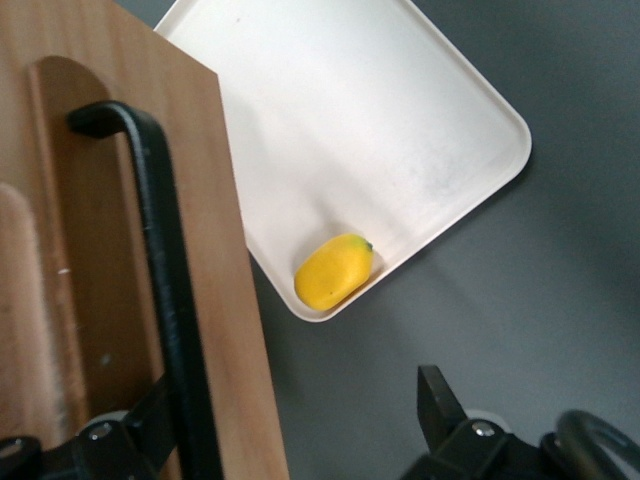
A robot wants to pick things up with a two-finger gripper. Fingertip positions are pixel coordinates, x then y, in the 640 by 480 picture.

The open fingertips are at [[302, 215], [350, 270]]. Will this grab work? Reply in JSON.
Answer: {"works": false, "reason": "finger_hits_object"}

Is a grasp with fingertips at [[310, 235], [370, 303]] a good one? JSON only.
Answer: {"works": true}

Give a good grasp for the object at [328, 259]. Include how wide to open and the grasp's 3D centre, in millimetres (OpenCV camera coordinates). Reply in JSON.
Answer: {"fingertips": [[316, 240], [362, 300]], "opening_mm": 71, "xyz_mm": [13, 27, 359]}

